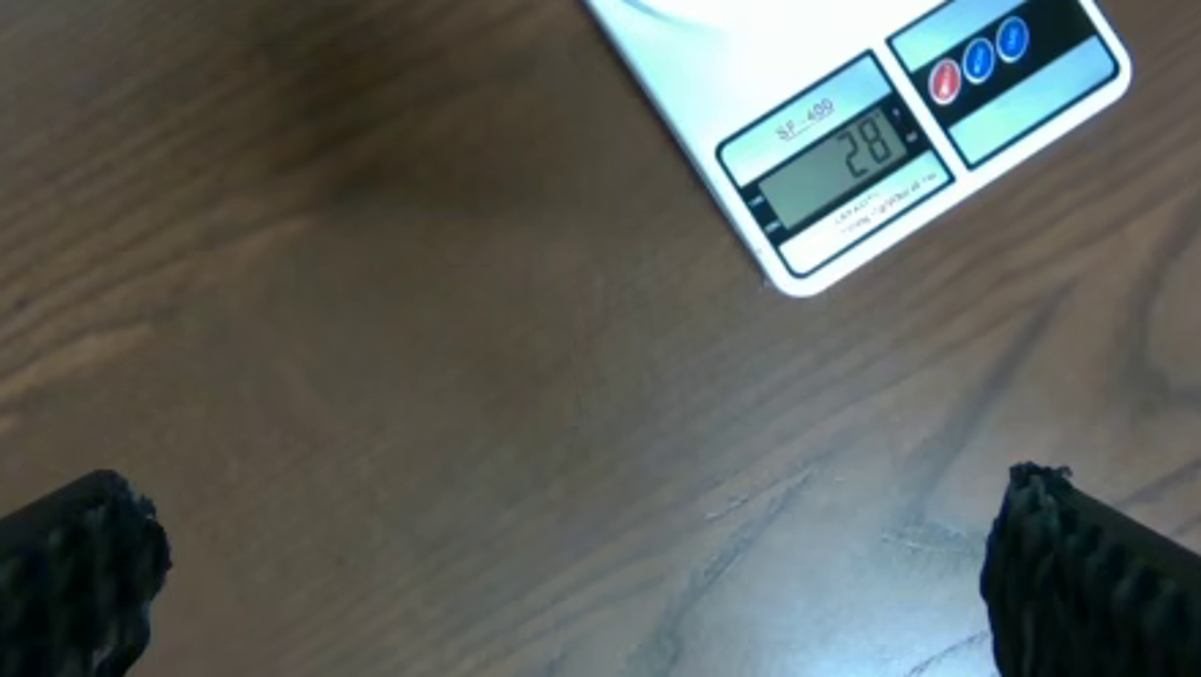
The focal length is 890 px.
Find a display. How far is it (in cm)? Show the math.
Location: (855, 154)
Edge pixels: (774, 208), (895, 128)
Apparent size = √((895 - 774)² + (208 - 128)²) = 145 px
Physical size ≈ 5.1 cm
Depth = focal length · physical size / apparent size = 890 · 5.1 / 145 = 31.3 cm
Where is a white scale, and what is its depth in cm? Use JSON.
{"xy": [866, 72], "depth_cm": 31.2}
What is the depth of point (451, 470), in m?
0.31
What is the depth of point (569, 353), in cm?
32.0
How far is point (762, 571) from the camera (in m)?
0.30
